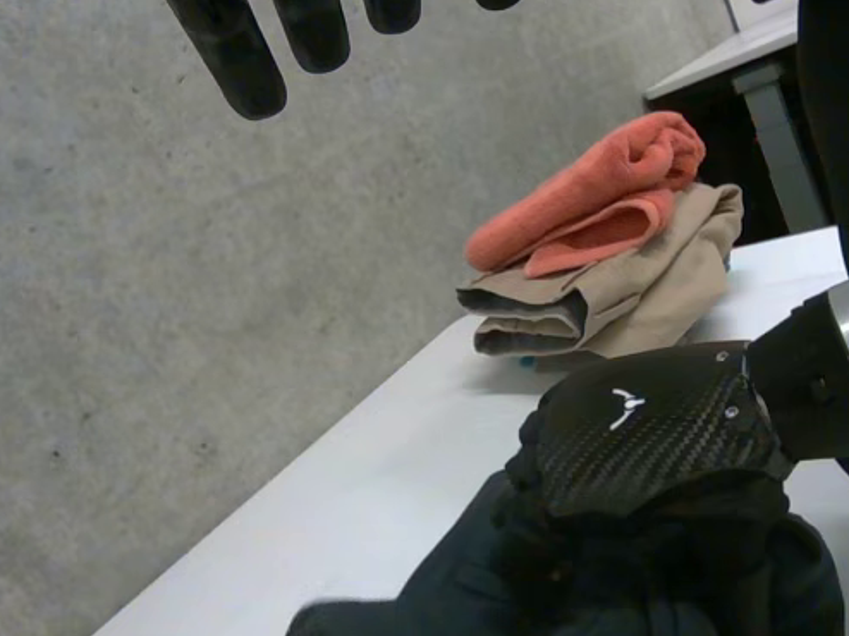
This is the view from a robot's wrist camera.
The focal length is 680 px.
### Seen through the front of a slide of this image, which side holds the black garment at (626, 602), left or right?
right

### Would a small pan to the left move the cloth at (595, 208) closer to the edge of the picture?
yes

